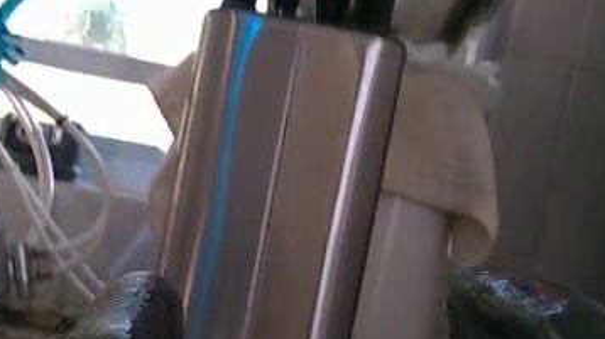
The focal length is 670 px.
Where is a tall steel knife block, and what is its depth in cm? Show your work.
Pixel: (291, 105)
Edges: (171, 213), (366, 250)
Span in the image = √((366 - 171)² + (250 - 213)²) = 198 px
True span ≈ 10.6 cm
Distance = focal length · true span / span in the image = 670 · 10.6 / 198 = 35.9 cm
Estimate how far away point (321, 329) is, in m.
0.352
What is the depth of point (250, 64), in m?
0.351
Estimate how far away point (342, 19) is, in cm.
37.1
